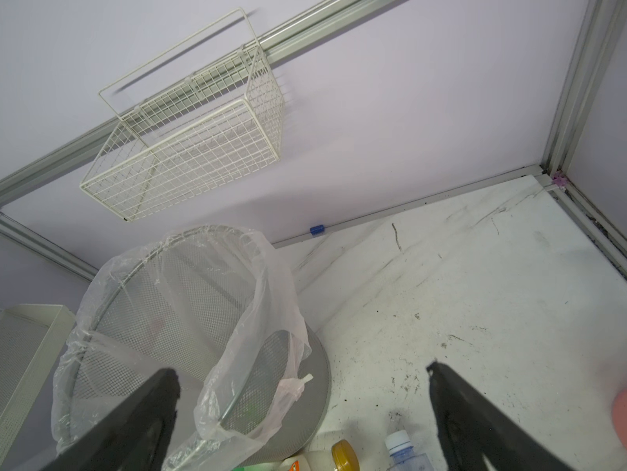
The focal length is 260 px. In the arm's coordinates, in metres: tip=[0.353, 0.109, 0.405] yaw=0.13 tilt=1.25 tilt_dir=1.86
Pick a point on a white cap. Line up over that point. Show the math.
White cap: pixel (396, 442)
Going straight down, the gripper lands at: (413, 456)
Offset right in the picture ≈ -0.016 m
Offset up in the picture ≈ 0.013 m
Picture right, in the arm's axes = (cos(yaw), sin(yaw)) = (cos(0.13), sin(0.13)) = (0.992, 0.130)
Picture up, in the arm's axes = (-sin(yaw), cos(yaw)) = (-0.130, 0.992)
Move = offset right * picture right + offset up * picture up = -0.016 * (0.992, 0.130) + 0.013 * (-0.130, 0.992) = (-0.018, 0.011) m
Goal = tip + move = (0.353, 0.109) + (-0.018, 0.011) = (0.335, 0.120) m
Distance to move = sqrt((-0.018)^2 + 0.011^2) = 0.021 m
Lined up to begin with (within 0.02 m)? 0.021 >= 0.02, so no
